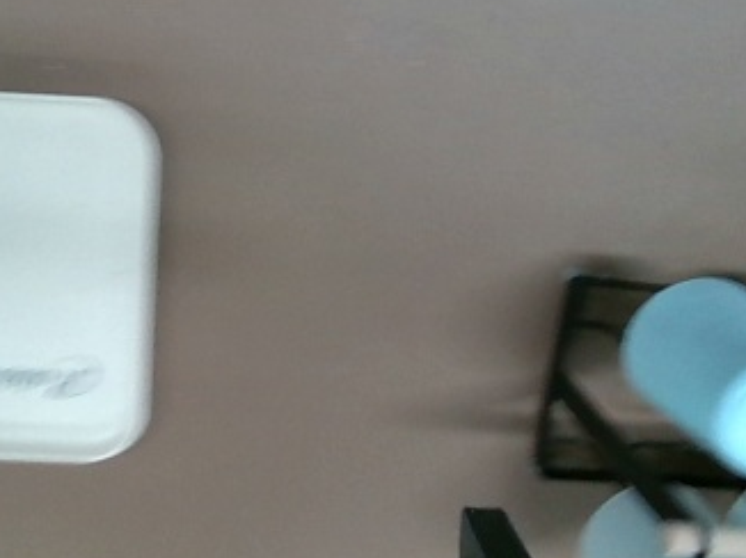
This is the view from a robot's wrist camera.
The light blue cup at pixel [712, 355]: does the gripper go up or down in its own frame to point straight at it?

down

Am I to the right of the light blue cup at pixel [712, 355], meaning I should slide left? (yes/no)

No

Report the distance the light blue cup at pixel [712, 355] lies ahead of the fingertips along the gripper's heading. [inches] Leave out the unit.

9.6

